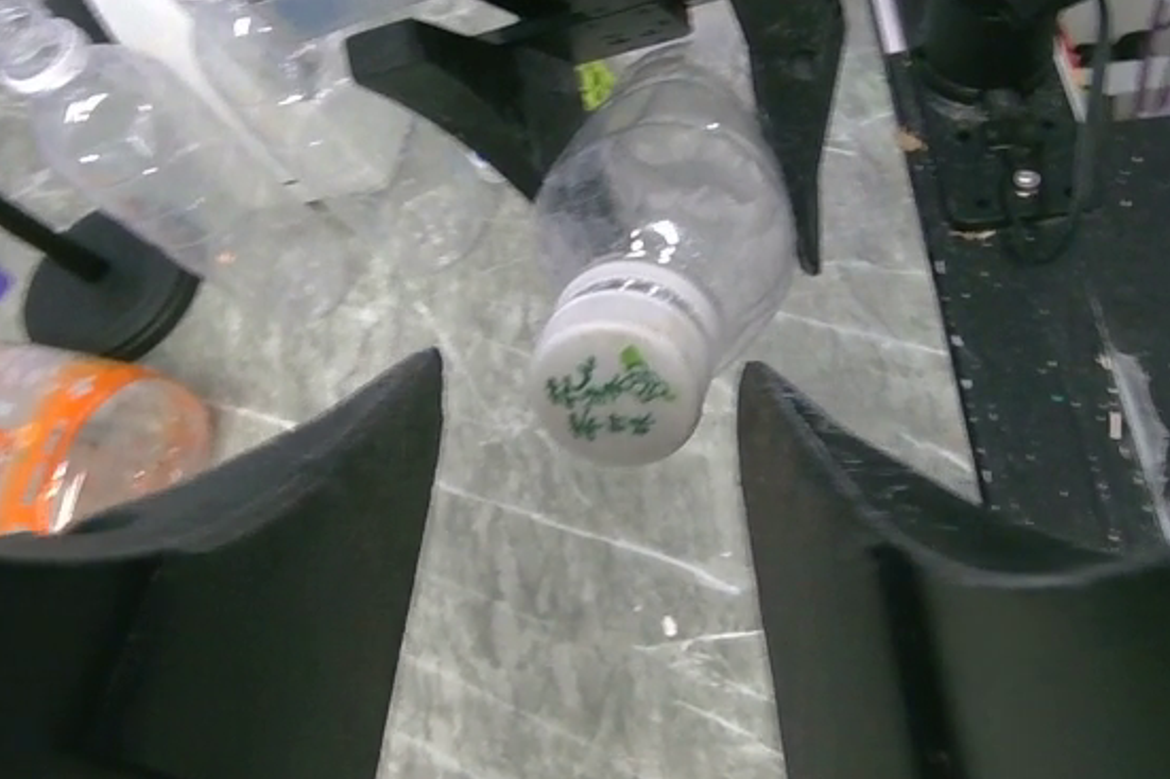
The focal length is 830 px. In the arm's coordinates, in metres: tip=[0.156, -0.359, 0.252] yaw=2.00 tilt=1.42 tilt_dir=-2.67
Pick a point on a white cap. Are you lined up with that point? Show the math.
White cap: at (623, 359)
Spot straight below the gripper: (590, 379)
Offset right in the picture ≈ 0.009 m
Offset up in the picture ≈ -0.004 m
Picture right, in the arm's axes = (cos(yaw), sin(yaw)) = (cos(2.00), sin(2.00)) = (-0.416, 0.909)
Picture up, in the arm's axes = (-sin(yaw), cos(yaw)) = (-0.909, -0.416)
Move = offset right × picture right + offset up × picture up = 0.009 × (-0.416, 0.909) + (-0.004) × (-0.909, -0.416) = (0.000, 0.010) m
Target = tip + move = (0.156, -0.359) + (0.000, 0.010) = (0.156, -0.349) m
Distance to move = √(0.000² + 0.010²) = 0.010 m
Lined up (within 0.02 m)? 0.010 < 0.02, so yes
